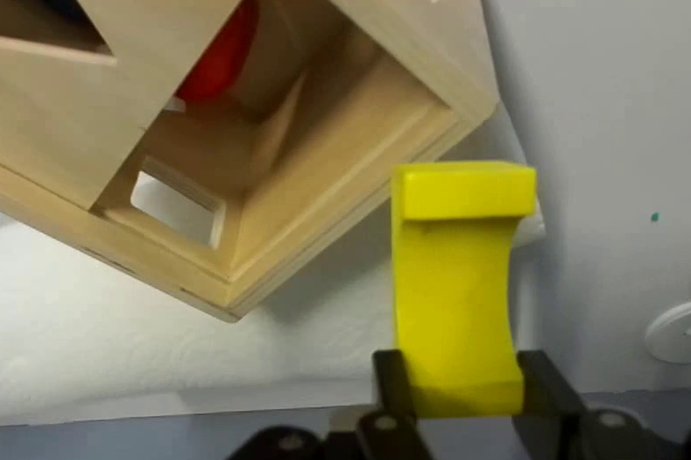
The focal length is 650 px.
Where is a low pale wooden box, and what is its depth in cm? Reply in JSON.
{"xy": [18, 95], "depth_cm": 19.8}
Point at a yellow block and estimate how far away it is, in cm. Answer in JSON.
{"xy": [461, 201], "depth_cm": 15.1}
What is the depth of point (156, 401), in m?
0.591
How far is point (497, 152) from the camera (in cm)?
30.2
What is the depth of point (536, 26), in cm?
30.7
